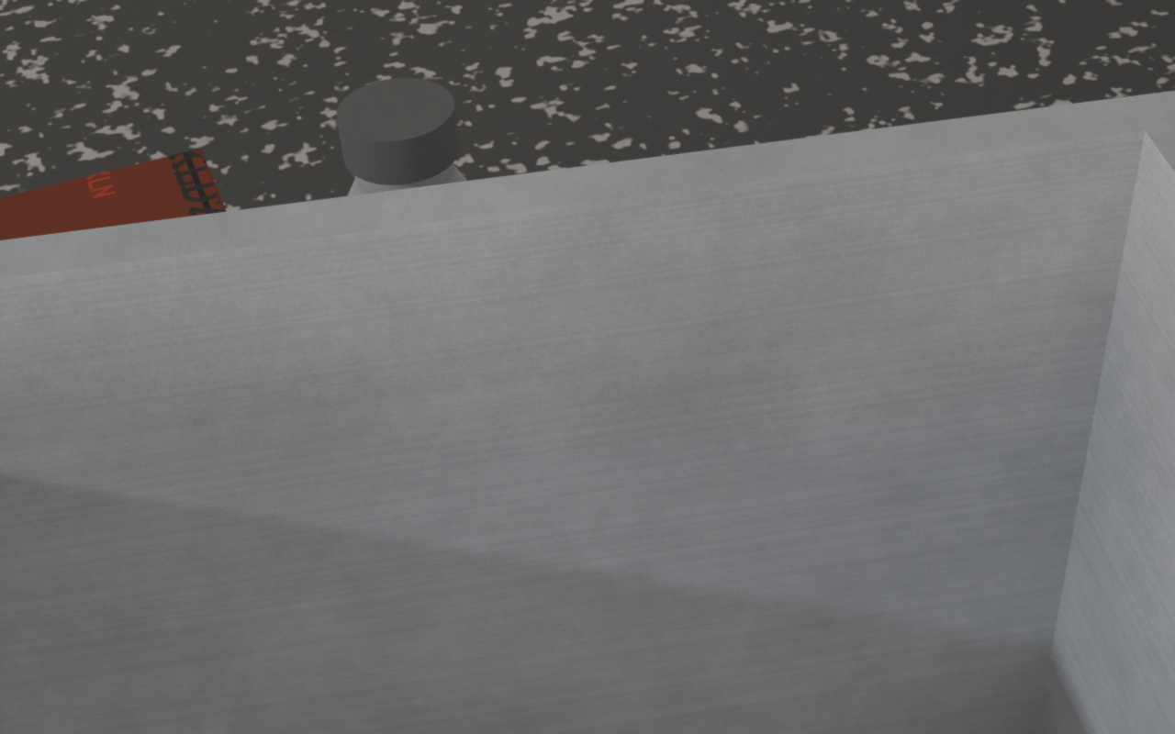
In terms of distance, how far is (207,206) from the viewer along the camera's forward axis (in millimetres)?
486

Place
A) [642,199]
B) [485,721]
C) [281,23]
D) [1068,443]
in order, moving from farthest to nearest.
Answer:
[281,23] → [485,721] → [1068,443] → [642,199]

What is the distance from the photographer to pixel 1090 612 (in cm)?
44.6

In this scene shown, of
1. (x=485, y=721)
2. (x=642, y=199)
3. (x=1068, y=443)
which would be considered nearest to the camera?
(x=642, y=199)

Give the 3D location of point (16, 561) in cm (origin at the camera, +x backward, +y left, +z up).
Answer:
(-40.5, 13.3, -4.5)

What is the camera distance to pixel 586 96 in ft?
2.651

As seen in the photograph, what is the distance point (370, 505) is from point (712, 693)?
0.394 ft

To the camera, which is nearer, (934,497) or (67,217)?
(934,497)

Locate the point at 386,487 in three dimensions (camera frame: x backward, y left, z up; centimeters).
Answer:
(-40.6, 4.7, -2.8)

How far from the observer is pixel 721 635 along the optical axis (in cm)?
45.7

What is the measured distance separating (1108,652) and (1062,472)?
0.154ft

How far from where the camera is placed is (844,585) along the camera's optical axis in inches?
17.79

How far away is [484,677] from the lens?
455 mm

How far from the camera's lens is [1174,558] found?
15.22 inches

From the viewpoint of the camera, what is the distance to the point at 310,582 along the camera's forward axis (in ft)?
1.388

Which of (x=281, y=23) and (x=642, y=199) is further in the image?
(x=281, y=23)

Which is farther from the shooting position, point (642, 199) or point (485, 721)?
point (485, 721)

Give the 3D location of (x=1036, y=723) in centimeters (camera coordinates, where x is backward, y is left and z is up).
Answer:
(-50.2, -13.0, -10.3)

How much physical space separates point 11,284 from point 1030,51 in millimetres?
579

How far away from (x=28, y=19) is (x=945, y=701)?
0.624m

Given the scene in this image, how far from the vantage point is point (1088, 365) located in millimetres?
413

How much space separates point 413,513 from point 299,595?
38 mm

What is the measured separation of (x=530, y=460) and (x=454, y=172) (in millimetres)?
89
